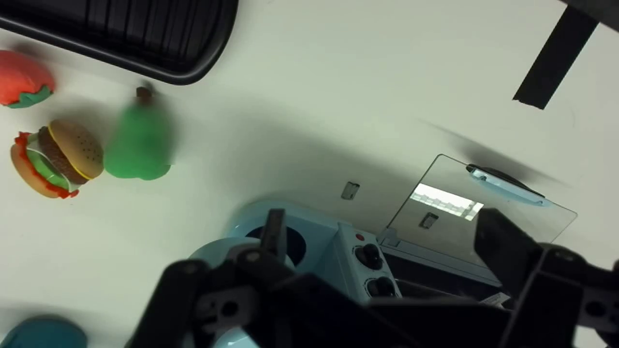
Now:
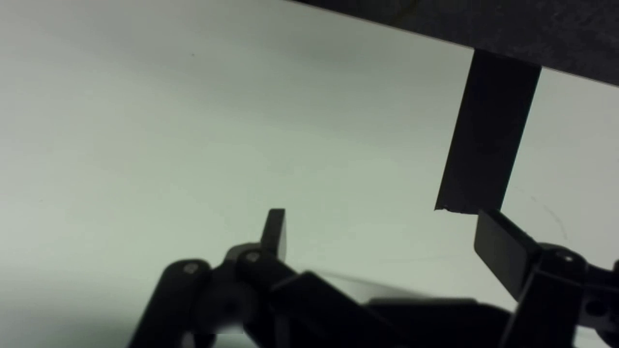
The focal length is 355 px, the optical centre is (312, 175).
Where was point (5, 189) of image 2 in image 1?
[281, 49]
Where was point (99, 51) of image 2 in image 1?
out of view
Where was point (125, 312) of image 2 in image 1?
[324, 137]
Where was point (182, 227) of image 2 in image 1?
[372, 89]
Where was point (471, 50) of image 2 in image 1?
[566, 3]
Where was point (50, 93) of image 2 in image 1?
out of view
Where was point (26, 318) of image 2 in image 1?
[269, 132]
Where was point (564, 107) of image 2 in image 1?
[603, 47]
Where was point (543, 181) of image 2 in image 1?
[575, 92]
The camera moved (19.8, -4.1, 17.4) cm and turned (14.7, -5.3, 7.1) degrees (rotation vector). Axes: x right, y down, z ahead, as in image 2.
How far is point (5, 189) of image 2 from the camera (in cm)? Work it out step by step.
Same point in image 1: (281, 49)
Lens distortion: small
Without the rotation = (281, 49) rotated by (-14.7, 5.3, -7.1) degrees = (306, 148)
Shift in x = 306 - 5 = 301 px
Pixels from centre = 306 - 312 = -6 px
Depth = (focal length * move right - pixels from centre * move ahead) / shift = (355 * 19.8 - (-6) * 17.4) / 301 = (7029 - (-104.4)) / 301 = 7133.4 / 301 = 23.7 cm
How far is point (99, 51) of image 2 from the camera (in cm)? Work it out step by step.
Same point in image 1: out of view, so can't triangulate
Depth by eye: about 22.1 cm
